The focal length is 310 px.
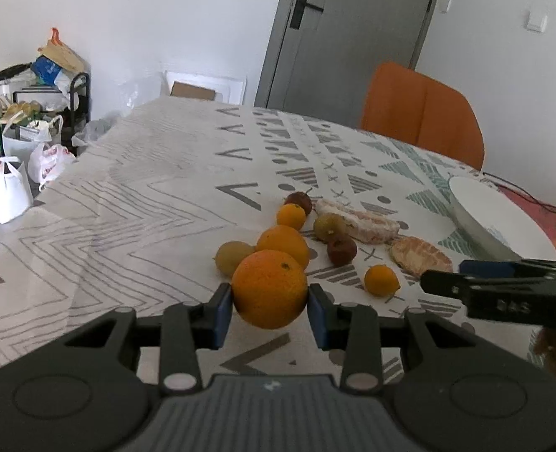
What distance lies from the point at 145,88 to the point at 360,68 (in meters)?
1.206

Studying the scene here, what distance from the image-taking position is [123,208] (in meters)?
0.237

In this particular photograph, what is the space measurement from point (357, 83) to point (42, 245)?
71.82 inches

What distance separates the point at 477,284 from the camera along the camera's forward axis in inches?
6.71

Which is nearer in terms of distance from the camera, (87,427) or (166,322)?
(87,427)

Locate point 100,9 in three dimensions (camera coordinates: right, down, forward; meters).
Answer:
(-0.984, -1.195, 1.198)

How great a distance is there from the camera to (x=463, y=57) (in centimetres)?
119.3

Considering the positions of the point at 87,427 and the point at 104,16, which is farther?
the point at 104,16

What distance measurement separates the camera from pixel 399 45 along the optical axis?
1.522 m

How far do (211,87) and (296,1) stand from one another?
0.676m

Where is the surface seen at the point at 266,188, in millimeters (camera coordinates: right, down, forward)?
(-12, -38, 311)

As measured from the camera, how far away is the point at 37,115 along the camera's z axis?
1.207 meters

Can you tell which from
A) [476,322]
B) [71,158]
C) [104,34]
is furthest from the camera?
[104,34]

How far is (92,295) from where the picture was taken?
0.541ft

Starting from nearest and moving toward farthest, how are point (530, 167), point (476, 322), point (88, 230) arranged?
point (88, 230) < point (476, 322) < point (530, 167)

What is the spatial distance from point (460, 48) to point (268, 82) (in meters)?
1.086

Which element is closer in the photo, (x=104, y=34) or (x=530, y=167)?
(x=530, y=167)

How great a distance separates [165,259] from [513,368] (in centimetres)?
20.6

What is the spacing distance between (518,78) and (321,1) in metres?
1.078

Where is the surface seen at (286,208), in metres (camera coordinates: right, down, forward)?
(0.007, -0.015, 0.264)

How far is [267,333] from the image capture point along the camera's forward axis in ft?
0.596

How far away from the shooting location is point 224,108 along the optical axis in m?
0.500

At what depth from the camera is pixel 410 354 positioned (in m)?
0.082
